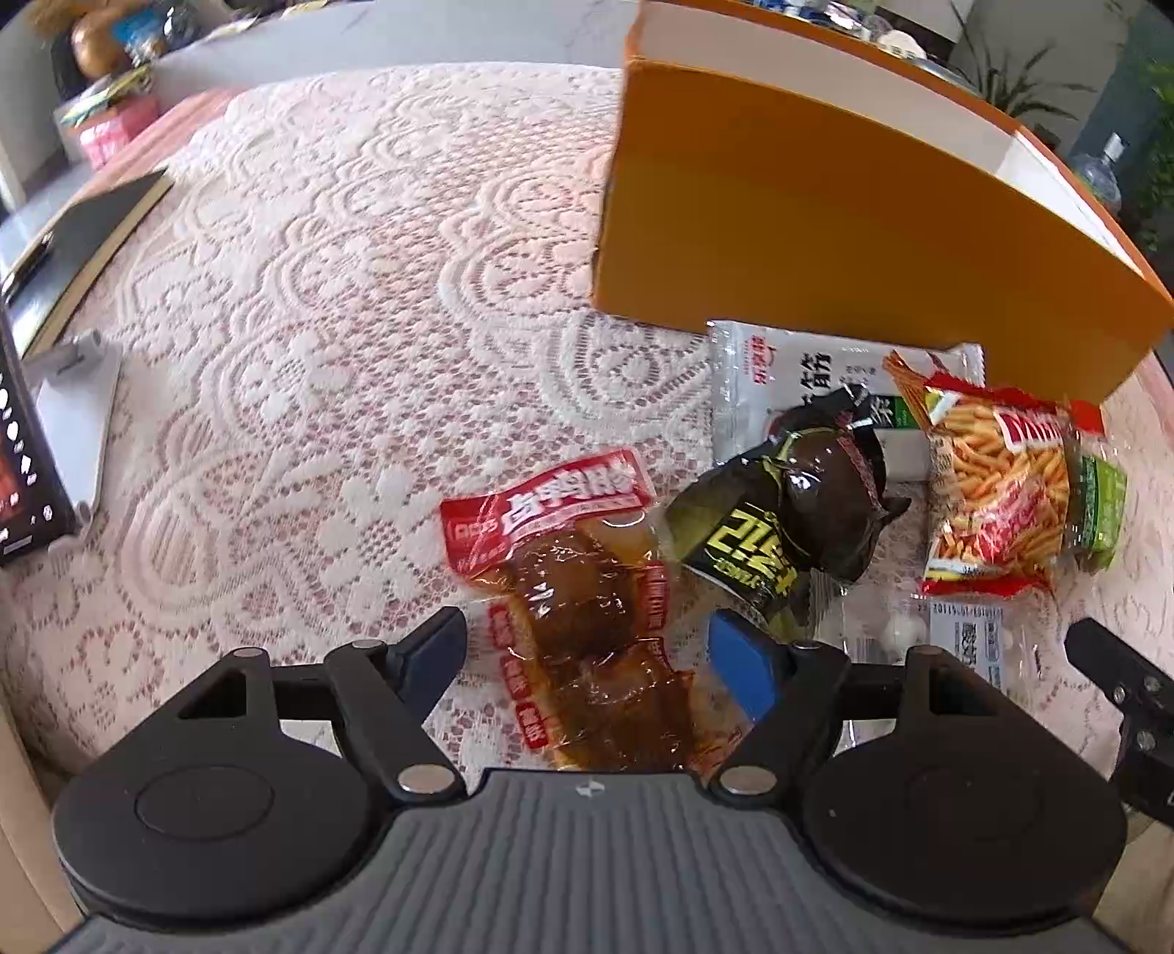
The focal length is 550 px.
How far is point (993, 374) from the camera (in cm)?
21.0
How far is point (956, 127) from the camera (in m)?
0.26
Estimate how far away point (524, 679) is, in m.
0.15
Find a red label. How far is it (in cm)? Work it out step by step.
Location: (483, 528)
Edges: (445, 542), (649, 480)
Span in pixels = sqrt((649 - 445)**2 + (542 - 480)**2) = 213 px
True span ~ 6.5 cm
Distance from the camera = focal length * true span / span in pixels = 550 * 6.5 / 213 = 16.8 cm
